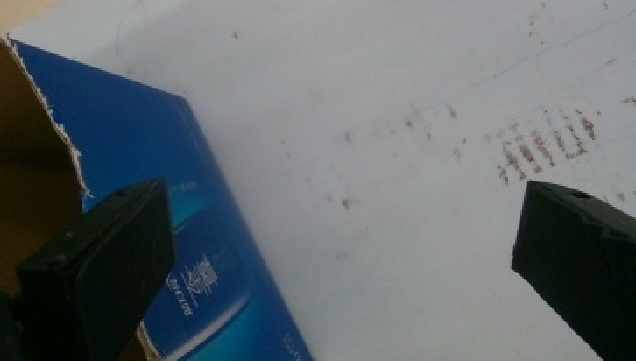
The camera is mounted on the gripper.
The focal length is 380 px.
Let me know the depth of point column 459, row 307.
298 millimetres.
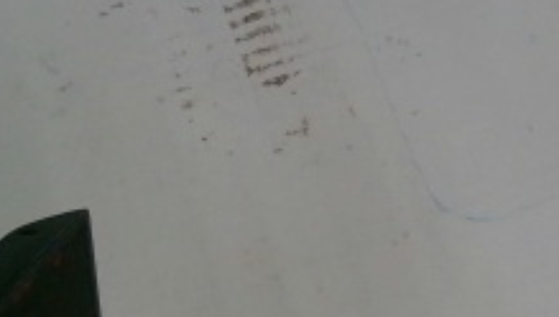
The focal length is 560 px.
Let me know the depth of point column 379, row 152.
325 millimetres.
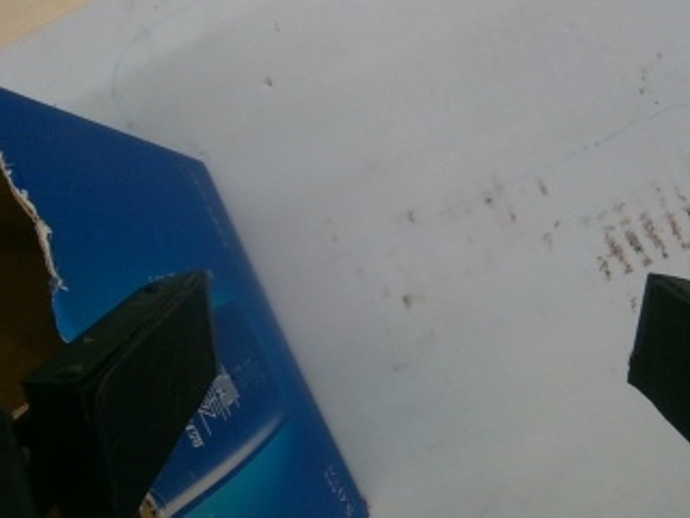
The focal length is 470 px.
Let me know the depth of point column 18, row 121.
159 millimetres.
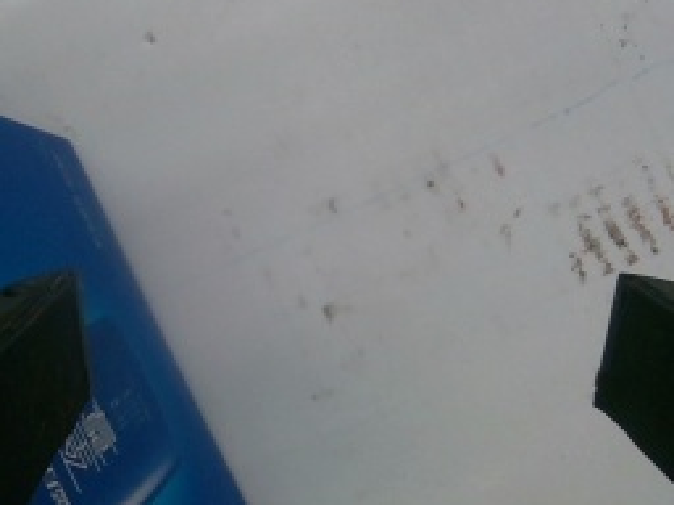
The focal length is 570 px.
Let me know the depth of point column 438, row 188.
273 millimetres.
